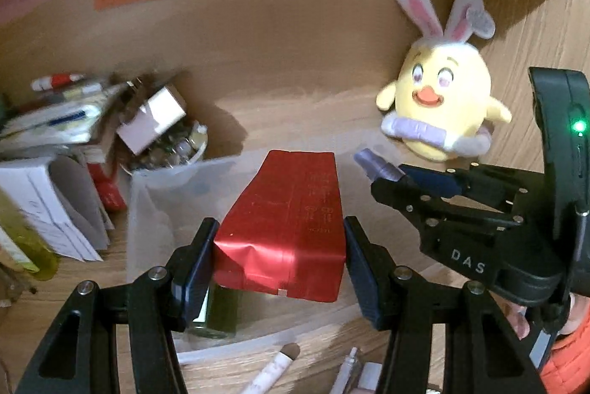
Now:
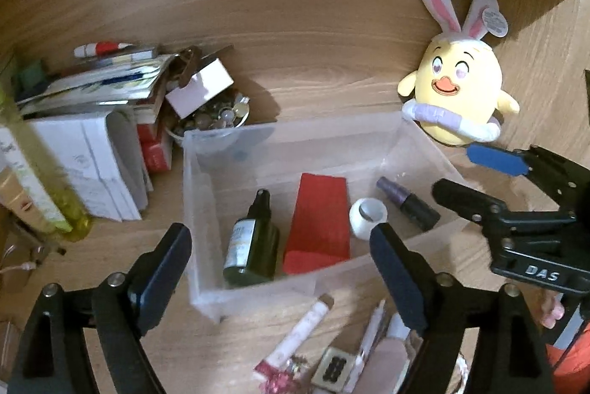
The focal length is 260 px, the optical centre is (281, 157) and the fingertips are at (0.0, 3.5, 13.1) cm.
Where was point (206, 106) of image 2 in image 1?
[161, 138]
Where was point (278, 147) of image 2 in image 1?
[242, 177]
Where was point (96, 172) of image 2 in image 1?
[49, 217]
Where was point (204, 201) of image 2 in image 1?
[161, 241]
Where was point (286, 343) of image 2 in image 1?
out of view
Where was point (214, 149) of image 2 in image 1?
[170, 185]
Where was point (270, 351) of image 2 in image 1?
out of view
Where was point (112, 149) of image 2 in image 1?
[57, 196]
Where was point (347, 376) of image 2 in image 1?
out of view
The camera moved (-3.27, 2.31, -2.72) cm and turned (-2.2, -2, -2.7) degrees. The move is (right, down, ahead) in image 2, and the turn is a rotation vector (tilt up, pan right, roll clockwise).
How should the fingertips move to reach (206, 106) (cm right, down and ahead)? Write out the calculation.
Match in image 1: (161, 138)
Lens distortion: too large to triangulate
Estimated depth: about 29.9 cm
Right of the camera: about -9.0 cm
Down from the camera: about -6.1 cm
From the fingertips = (right, down, depth) - fingertips = (-9.0, -6.1, 29.9) - (0.0, 3.5, 13.1) = (-9.0, -9.6, 16.8) cm
Is that point where the fingertips would close? no
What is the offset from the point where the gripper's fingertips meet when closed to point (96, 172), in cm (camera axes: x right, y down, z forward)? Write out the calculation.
Match in image 1: (49, 217)
Lens distortion: too large to triangulate
Estimated depth: about 19.3 cm
Right of the camera: about -16.9 cm
Down from the camera: about 1.4 cm
From the fingertips = (right, down, depth) - fingertips = (-16.9, 1.4, 19.3) - (0.0, 3.5, 13.1) = (-16.9, -2.1, 6.2) cm
Is that point where the fingertips would close? no
